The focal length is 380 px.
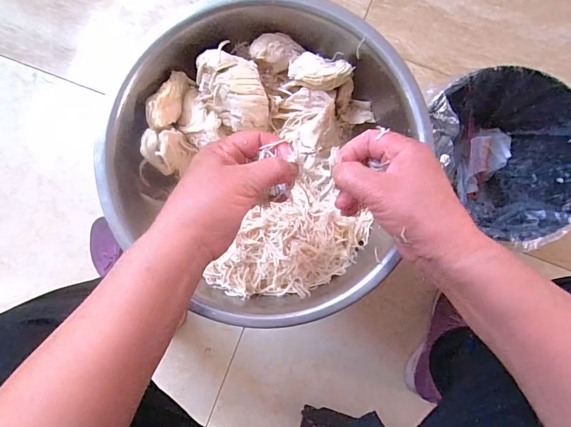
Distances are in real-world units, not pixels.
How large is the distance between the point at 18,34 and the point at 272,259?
727 mm

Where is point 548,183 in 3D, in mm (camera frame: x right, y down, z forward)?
(346, -40, 500)

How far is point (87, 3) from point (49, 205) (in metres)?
0.398

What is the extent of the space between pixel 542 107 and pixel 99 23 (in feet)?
2.553

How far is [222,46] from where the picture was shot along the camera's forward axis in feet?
1.311

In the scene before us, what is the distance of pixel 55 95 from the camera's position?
0.737 meters

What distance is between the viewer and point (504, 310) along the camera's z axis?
247 millimetres

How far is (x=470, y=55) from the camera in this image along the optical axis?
2.334 ft

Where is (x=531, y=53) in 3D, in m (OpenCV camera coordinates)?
(0.444, -0.289, 0.686)

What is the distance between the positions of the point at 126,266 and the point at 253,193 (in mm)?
98

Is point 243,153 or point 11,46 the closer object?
point 243,153

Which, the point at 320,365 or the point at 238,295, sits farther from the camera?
the point at 320,365

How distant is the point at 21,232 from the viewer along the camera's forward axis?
73.7 cm

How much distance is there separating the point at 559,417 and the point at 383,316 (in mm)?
444

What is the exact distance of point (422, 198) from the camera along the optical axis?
0.252m

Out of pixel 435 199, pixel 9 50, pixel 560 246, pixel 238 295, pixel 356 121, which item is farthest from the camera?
pixel 9 50

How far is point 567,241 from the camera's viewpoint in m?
0.675

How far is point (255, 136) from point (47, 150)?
24.51 inches

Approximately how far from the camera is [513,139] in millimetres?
576

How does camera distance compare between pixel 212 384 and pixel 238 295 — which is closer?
pixel 238 295

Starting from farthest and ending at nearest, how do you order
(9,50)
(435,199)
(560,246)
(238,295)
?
1. (9,50)
2. (560,246)
3. (238,295)
4. (435,199)

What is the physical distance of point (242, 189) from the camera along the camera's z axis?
0.264 metres

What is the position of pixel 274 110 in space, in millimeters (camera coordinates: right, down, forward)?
(-12, -117, 432)
